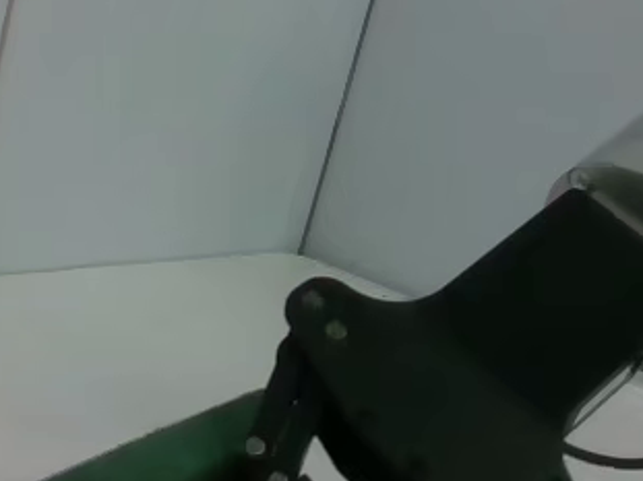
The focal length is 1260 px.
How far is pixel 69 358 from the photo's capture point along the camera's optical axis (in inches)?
22.77

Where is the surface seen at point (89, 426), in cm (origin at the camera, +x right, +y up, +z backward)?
(-9.4, -7.6, -50.5)

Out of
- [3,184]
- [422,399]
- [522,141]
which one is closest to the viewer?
[422,399]

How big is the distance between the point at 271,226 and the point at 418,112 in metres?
0.137

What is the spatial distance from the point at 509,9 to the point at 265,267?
9.85 inches

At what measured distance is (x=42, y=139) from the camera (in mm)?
656

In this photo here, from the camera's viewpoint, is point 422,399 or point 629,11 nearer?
point 422,399

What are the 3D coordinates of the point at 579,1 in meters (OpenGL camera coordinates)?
(0.174, 0.163, -0.888)

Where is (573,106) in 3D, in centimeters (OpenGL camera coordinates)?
(17.1, 9.2, -88.8)

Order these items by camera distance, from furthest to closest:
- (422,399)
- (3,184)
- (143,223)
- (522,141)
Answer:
(522,141), (143,223), (3,184), (422,399)

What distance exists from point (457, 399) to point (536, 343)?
0.030 metres

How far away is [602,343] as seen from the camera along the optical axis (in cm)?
33.2

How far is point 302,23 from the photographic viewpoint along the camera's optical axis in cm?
86.8

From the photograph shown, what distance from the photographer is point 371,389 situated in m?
0.308

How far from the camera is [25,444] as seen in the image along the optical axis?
1.532 ft

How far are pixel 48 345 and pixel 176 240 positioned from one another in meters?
0.235

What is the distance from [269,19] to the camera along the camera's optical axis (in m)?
0.824

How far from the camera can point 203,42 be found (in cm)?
76.3

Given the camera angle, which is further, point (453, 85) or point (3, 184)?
point (453, 85)

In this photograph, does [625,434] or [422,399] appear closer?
[422,399]

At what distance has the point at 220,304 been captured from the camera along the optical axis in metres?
0.751

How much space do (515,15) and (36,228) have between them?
0.401 metres

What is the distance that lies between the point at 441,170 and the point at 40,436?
50.7cm
